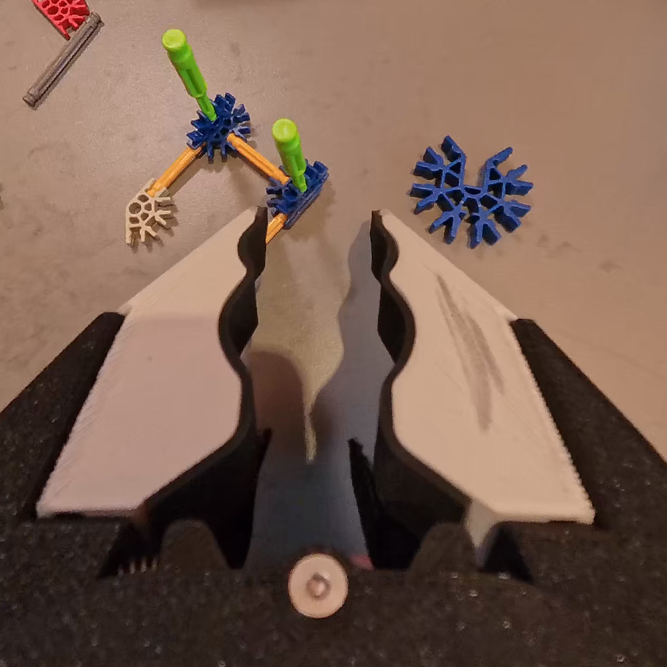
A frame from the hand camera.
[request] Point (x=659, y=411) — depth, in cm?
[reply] 15.2
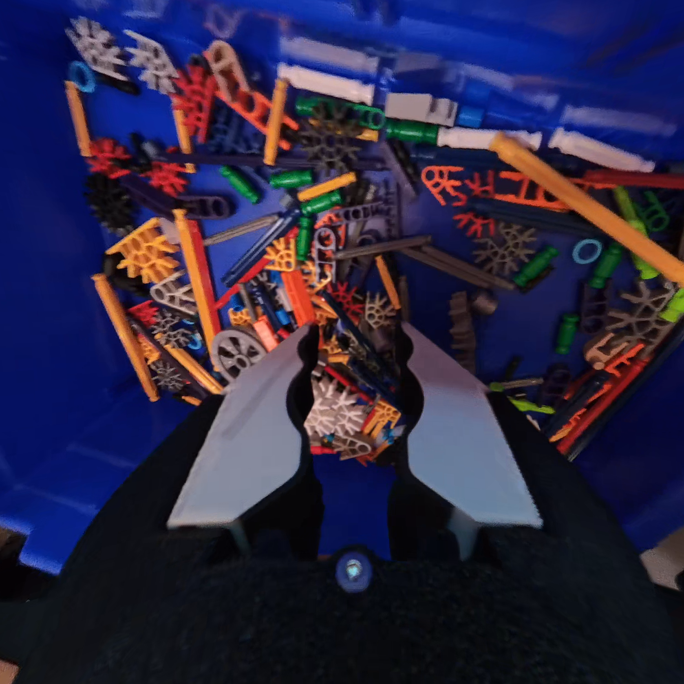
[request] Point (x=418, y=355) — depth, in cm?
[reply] 10.9
